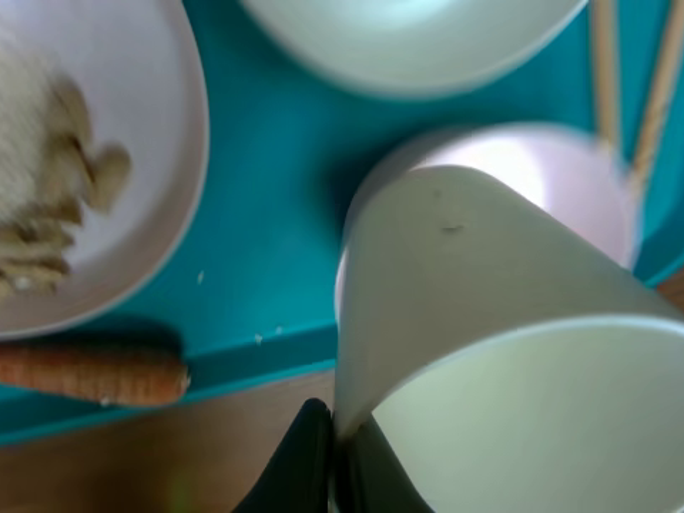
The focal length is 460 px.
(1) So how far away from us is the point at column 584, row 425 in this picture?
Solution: 11.9 cm
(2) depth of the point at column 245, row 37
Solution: 16.2 cm
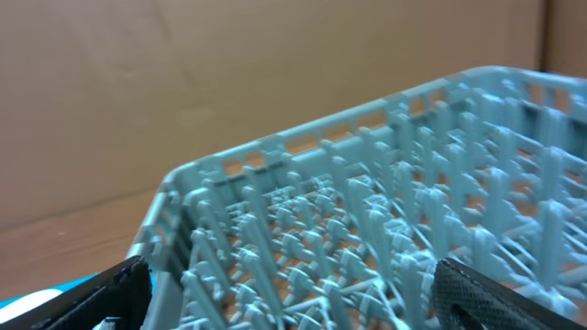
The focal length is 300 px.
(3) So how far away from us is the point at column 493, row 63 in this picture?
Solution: 59.0 cm
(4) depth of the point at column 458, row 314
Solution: 8.2 cm
